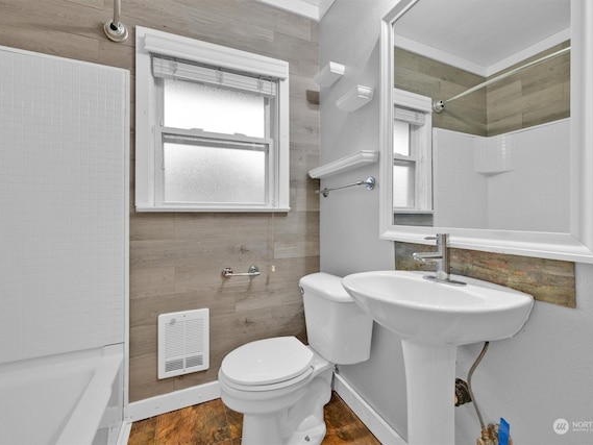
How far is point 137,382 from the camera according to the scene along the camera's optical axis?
151 centimetres

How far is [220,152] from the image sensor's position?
69.2 inches

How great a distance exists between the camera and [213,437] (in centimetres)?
140

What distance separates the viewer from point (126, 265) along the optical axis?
1.48m

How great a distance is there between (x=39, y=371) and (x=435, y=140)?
201 centimetres

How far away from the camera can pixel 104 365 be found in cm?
135

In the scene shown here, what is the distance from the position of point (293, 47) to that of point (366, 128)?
85 cm

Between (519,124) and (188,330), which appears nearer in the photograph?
(519,124)

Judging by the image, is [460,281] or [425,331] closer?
[425,331]

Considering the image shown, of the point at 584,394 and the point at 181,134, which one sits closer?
the point at 584,394

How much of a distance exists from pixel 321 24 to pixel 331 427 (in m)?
2.46

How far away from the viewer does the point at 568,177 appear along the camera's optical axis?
0.74m

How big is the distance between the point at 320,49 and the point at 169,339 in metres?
2.06

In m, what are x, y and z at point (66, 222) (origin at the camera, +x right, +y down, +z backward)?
(-1.11, 0.00, -1.37)

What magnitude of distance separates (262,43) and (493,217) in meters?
1.66

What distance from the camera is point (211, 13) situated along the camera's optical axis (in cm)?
168

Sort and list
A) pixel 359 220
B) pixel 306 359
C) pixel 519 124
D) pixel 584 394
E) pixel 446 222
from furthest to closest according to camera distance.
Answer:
pixel 359 220, pixel 306 359, pixel 446 222, pixel 519 124, pixel 584 394

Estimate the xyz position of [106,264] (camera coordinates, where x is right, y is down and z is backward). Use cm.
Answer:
(-96, 21, -144)

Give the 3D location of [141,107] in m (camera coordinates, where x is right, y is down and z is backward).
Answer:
(-0.83, -0.61, -1.52)

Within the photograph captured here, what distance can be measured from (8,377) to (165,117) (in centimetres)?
143

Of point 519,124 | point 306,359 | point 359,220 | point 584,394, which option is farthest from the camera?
point 359,220

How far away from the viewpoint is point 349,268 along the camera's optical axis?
5.42 ft

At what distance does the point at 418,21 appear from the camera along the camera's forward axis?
48.1 inches
